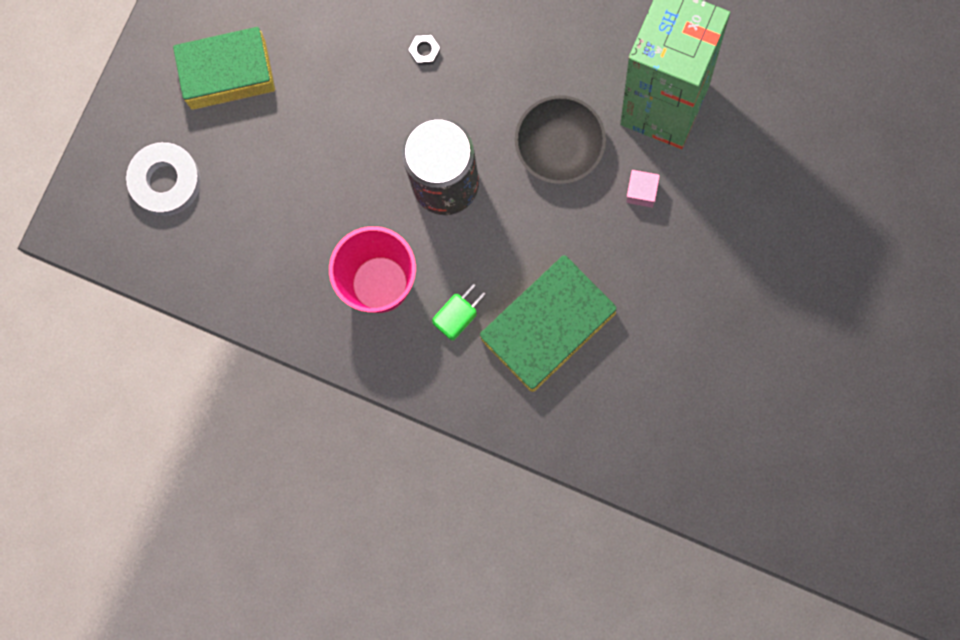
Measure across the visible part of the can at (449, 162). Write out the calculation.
True size ≈ 6.4 cm
Edge pixels: (408, 176), (474, 155)
Size in pixels = √((474 - 408)² + (176 - 155)²) = 69 px
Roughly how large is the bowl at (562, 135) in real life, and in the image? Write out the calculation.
True size ≈ 8.6 cm
Edge pixels: (528, 170), (591, 107)
Size in pixels = √((591 - 528)² + (170 - 107)²) = 89 px
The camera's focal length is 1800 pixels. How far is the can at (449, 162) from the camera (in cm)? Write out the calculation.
Distance = focal length × true size / size in pixels = 1800 × 6.4 / 69 = 167.0 cm
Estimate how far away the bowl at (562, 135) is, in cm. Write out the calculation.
Distance = focal length × true size / size in pixels = 1800 × 8.6 / 89 = 173.9 cm
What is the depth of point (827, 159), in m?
1.750
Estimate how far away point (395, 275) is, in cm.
174.4
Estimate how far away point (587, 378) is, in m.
1.724
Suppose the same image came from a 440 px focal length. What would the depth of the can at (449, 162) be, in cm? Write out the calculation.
Distance = focal length × true size / size in pixels = 440 × 6.4 / 69 = 40.8 cm
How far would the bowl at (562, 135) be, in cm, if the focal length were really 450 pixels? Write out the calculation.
Distance = focal length × true size / size in pixels = 450 × 8.6 / 89 = 43.5 cm
